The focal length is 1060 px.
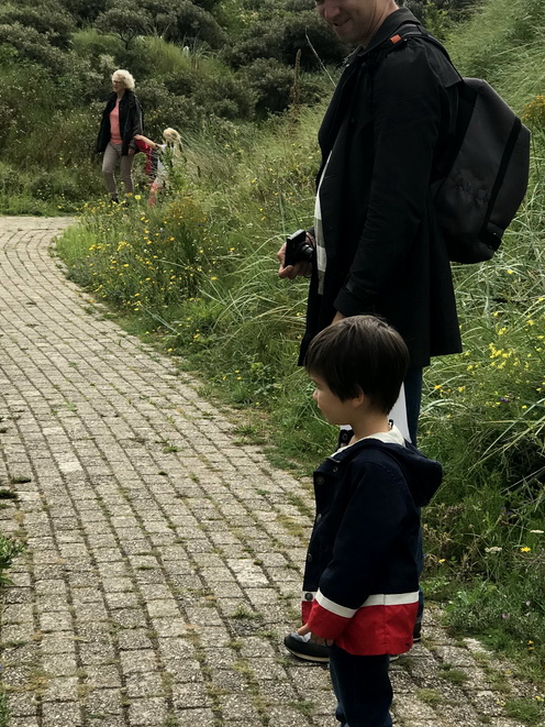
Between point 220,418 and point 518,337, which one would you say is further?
point 220,418

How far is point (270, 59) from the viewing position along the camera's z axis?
2337 centimetres

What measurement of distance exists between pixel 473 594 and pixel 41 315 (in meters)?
6.43

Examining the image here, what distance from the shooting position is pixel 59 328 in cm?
916

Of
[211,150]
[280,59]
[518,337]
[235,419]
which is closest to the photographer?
[518,337]

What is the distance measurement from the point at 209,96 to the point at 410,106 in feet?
63.5

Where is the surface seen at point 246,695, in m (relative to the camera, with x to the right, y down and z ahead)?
(-0.08, 1.08, 3.43)

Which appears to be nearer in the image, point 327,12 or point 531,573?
point 327,12

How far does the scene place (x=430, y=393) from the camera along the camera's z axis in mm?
5474

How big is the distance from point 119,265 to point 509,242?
16.9ft

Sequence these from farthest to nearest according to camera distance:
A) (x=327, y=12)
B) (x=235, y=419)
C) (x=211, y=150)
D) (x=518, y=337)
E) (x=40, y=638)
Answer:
1. (x=211, y=150)
2. (x=235, y=419)
3. (x=518, y=337)
4. (x=40, y=638)
5. (x=327, y=12)

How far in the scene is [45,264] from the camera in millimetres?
12357

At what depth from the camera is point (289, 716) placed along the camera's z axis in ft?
10.9

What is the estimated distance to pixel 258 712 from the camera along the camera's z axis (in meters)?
3.33

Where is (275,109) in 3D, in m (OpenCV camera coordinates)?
(0.05, -5.24, 21.97)

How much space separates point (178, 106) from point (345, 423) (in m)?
19.2

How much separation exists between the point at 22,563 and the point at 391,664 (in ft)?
5.40

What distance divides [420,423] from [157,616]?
71.8 inches

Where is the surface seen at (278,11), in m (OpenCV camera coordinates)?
(0.15, -8.86, 26.84)

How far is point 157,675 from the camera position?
3.52 meters

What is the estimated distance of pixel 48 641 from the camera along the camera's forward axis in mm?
3729

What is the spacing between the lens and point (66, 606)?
4.01 metres
